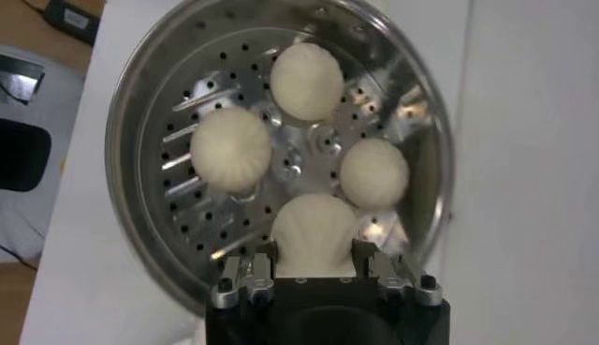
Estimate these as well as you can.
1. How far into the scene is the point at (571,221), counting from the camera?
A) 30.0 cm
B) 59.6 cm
B
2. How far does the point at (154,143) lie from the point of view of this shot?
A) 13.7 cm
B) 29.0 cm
B
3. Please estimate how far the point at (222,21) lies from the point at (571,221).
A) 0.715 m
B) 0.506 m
A
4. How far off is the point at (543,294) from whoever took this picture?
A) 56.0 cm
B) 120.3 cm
A
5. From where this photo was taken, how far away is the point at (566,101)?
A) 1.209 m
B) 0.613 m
B
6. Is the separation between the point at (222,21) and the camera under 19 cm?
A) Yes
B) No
B
